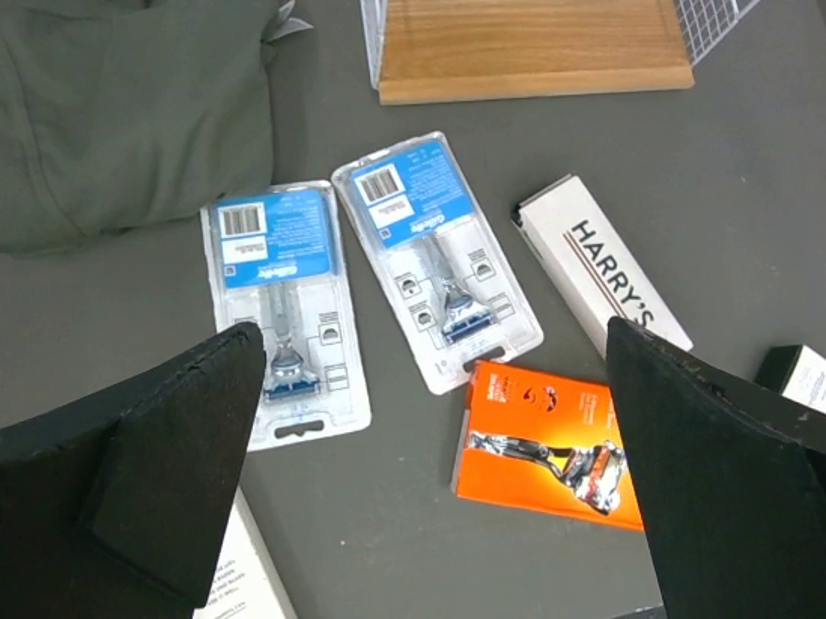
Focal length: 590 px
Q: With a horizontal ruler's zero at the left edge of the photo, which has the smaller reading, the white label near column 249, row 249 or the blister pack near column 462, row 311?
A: The white label.
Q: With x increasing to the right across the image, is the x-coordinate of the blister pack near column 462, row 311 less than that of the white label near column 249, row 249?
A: No.
